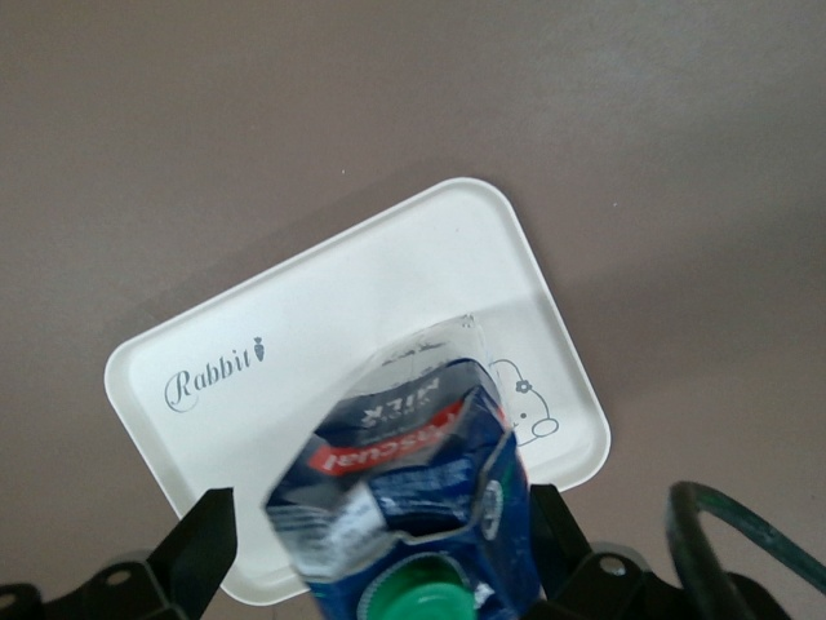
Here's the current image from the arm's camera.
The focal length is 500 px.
Question: Alignment to the green cap at pixel (426, 588), two components please: lateral and vertical.
Answer: About 1.3 centimetres right and 0.3 centimetres down.

Question: How far is the tray at pixel (220, 393) from the end effector fingertips?
Answer: 21.8 centimetres away.

